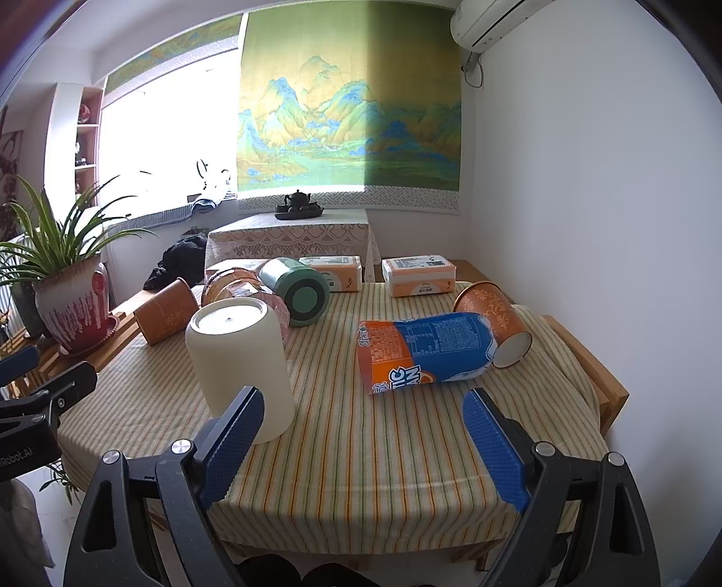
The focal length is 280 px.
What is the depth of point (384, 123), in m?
1.47
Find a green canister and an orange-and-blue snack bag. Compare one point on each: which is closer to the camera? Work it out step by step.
Green canister: at (292, 280), depth ≈ 33.1 cm
Orange-and-blue snack bag: at (447, 347), depth ≈ 23.0 cm
Comparison: 23.0 < 33.1
Closer to the camera: orange-and-blue snack bag
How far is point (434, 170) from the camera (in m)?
1.61
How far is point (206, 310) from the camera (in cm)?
18.5
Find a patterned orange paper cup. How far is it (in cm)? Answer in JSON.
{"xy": [482, 298], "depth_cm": 29.4}
